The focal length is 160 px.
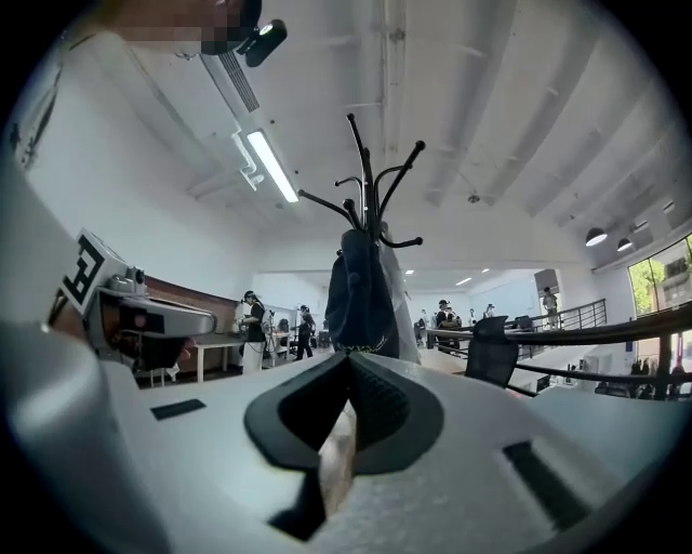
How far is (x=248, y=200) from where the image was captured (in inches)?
111.48

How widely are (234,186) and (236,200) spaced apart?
1.010 m

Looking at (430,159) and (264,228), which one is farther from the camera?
(264,228)

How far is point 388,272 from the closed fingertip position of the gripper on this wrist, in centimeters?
37.1

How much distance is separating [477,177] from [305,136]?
3137 millimetres

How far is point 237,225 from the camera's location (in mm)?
3068

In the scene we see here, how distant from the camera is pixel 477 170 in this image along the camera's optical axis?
221.3cm

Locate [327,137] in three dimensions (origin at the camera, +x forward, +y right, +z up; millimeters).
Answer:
(1936, -290, 1990)

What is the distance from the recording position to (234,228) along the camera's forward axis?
2.988 metres

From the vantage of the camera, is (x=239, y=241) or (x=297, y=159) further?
(x=239, y=241)

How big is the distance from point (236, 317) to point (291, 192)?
2.786 m

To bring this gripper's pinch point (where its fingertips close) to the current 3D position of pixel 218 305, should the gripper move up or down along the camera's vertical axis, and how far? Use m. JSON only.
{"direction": "down", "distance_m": 0.530}

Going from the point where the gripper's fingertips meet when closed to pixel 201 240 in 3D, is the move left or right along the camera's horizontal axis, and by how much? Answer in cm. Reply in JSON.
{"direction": "left", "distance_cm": 254.2}

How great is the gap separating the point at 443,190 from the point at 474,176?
68.0cm

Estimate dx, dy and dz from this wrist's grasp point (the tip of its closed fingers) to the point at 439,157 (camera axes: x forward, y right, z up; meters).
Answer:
(2.047, 1.544, 2.026)

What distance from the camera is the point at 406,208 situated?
11.324 feet

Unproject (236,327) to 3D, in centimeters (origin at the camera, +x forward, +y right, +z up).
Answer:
(298.0, -234.3, -108.9)

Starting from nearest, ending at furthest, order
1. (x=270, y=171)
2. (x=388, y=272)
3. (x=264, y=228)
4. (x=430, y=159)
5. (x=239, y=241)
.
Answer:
(x=388, y=272) < (x=270, y=171) < (x=430, y=159) < (x=239, y=241) < (x=264, y=228)

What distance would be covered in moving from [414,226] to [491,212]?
212.5 cm

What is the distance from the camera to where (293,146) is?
2025mm

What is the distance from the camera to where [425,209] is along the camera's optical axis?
344.4 cm

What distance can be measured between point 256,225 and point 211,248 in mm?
1434

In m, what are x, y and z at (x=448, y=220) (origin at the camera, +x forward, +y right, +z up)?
(3.368, 2.368, 1.305)

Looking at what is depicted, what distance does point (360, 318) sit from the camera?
21.8 centimetres

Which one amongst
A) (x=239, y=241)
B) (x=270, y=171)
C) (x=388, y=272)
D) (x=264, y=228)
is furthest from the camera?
(x=264, y=228)

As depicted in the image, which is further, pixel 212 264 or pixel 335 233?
pixel 335 233

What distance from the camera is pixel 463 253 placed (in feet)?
10.578
